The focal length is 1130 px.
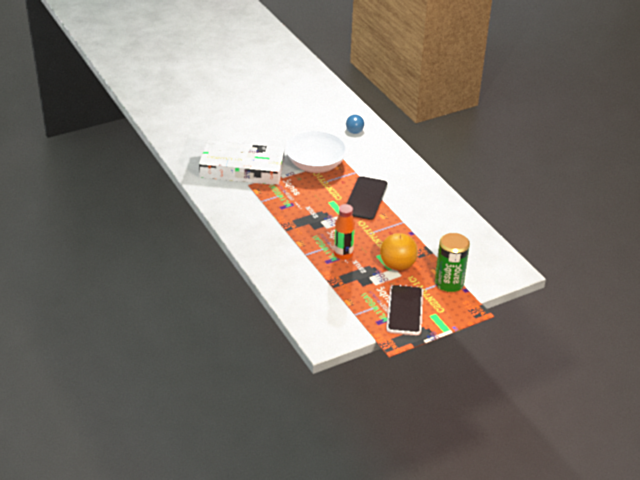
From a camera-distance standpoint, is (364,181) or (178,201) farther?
(178,201)

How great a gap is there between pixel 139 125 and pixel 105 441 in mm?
823

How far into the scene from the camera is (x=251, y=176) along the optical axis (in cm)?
274.0

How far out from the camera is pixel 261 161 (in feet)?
9.019

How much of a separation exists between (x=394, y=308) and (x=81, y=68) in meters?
1.920

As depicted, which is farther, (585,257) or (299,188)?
(585,257)

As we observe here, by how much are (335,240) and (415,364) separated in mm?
776

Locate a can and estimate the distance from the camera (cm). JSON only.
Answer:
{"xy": [452, 262], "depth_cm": 240.2}

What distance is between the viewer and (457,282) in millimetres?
2441

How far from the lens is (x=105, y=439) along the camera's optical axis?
293.4cm

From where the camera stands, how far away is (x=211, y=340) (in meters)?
3.224

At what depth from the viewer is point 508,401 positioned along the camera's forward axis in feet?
10.080

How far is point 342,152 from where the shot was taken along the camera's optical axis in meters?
2.805

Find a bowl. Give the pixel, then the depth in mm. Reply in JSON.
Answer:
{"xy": [316, 150], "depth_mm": 2848}

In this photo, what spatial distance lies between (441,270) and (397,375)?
773 millimetres

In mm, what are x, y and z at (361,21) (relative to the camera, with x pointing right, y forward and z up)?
(156, 4254, 821)

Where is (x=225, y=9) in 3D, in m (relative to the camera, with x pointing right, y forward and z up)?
(-0.287, 3.432, 0.699)

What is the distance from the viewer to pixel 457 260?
2.399 meters

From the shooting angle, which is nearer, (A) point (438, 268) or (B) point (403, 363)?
(A) point (438, 268)
